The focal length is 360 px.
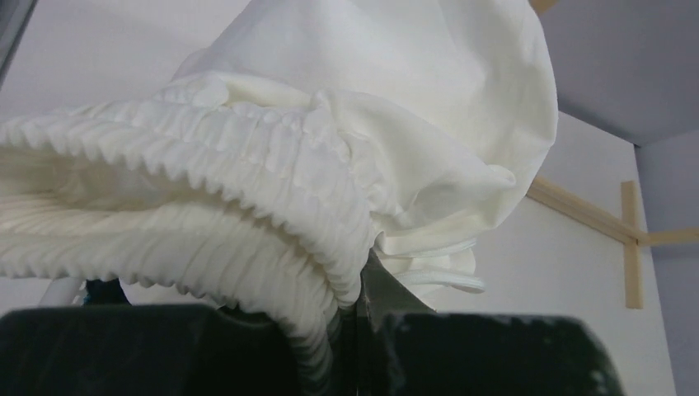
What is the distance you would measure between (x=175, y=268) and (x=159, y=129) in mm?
29

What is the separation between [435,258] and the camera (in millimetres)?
153

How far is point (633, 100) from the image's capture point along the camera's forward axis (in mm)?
723

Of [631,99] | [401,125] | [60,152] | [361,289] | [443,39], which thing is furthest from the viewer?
[631,99]

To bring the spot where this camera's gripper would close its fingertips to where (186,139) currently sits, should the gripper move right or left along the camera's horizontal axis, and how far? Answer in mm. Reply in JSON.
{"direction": "left", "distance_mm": 30}

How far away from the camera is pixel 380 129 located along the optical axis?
119 mm

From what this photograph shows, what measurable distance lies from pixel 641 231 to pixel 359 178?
833mm

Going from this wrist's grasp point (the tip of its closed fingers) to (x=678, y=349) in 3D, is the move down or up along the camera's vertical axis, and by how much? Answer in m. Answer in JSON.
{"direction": "down", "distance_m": 0.288}

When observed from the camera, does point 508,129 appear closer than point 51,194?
No

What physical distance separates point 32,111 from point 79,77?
0.178ft

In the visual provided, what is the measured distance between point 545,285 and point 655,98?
1.517 feet

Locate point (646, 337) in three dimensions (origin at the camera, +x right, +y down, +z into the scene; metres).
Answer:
(0.571, 0.263, 0.691)

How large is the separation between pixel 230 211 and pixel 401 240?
8.2 centimetres

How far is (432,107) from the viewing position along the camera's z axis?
0.480 ft

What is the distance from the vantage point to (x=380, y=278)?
0.094 meters

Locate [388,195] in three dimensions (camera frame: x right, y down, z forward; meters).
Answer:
(0.012, -0.002, 0.124)

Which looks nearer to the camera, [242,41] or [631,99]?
[242,41]

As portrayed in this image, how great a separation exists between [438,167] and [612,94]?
2.607ft

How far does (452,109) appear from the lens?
5.88 inches

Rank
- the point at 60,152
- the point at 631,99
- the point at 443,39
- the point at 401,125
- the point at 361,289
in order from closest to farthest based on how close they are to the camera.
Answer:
the point at 60,152 < the point at 361,289 < the point at 401,125 < the point at 443,39 < the point at 631,99

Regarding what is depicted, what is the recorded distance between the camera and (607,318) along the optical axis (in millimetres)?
650

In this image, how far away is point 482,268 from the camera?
543mm

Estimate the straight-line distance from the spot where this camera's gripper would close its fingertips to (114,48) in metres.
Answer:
0.393

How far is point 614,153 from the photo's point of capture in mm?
792

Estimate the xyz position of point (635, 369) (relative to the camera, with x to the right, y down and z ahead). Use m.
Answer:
(0.519, 0.307, 0.652)

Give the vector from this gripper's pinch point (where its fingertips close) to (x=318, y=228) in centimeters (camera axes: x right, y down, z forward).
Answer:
(-0.3, -1.1, -7.1)
